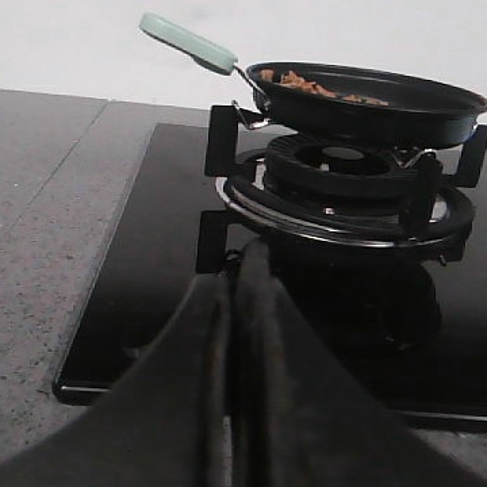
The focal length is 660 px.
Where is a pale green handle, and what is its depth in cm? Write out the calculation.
Position in the image: (188, 41)
Endpoints: (140, 20), (235, 68)
Size in the image = sqrt((235 - 140)^2 + (68 - 20)^2) = 106 px
True size ≈ 6.5 cm
Distance from the camera = focal length * true size / size in the image = 660 * 6.5 / 106 = 40.5 cm
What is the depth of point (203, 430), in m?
0.069
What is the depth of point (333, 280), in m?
0.359
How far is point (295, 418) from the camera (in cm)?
7.3
